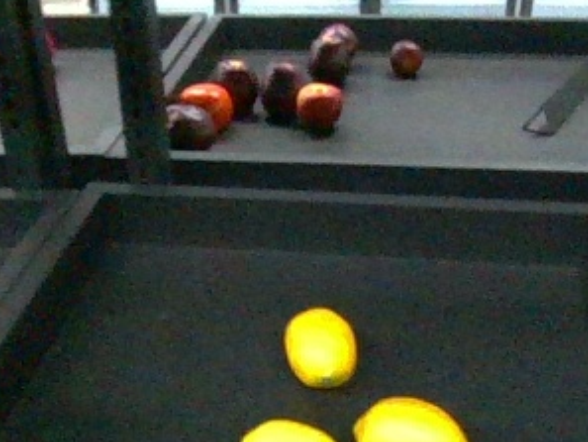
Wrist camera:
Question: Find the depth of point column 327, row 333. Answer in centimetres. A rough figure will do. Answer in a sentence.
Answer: Point column 327, row 333 sits 73 centimeters from the camera.

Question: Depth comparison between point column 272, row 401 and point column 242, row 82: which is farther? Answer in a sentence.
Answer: Of the pair point column 272, row 401 and point column 242, row 82, the one farther out is point column 242, row 82.

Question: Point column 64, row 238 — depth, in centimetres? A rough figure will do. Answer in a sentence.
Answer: Relative to the camera, point column 64, row 238 sits at a depth of 87 centimeters.

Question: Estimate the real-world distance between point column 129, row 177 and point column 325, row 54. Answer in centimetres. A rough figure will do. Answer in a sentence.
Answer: The straight-line distance between point column 129, row 177 and point column 325, row 54 is 56 centimeters.

